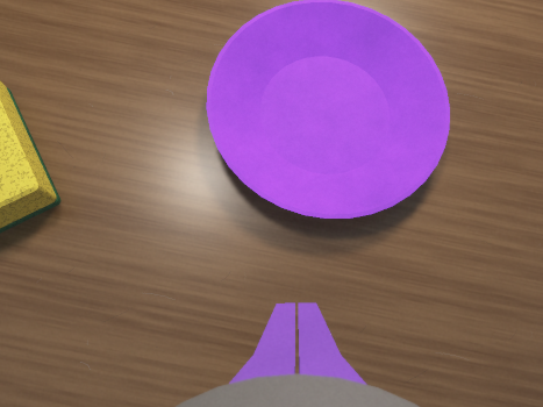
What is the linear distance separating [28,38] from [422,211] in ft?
1.08

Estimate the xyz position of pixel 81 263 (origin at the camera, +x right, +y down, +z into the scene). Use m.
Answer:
(-0.126, 0.040, 0.294)

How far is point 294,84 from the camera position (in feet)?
1.09

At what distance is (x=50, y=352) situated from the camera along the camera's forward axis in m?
0.28

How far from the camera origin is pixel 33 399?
0.27 m

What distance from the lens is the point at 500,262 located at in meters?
0.30

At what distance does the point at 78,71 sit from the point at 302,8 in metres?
0.18

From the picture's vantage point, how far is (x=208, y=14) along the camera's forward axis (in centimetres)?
35.1

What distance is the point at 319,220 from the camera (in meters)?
0.31

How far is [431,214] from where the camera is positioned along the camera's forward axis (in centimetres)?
31.3

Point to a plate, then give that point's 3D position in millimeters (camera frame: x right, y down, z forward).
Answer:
(328,108), at (44, -72, 328)

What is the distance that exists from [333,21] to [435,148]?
127 millimetres

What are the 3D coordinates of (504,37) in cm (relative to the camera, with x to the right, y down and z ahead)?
(19.6, -13.9, 35.7)

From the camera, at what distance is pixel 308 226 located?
0.31 meters
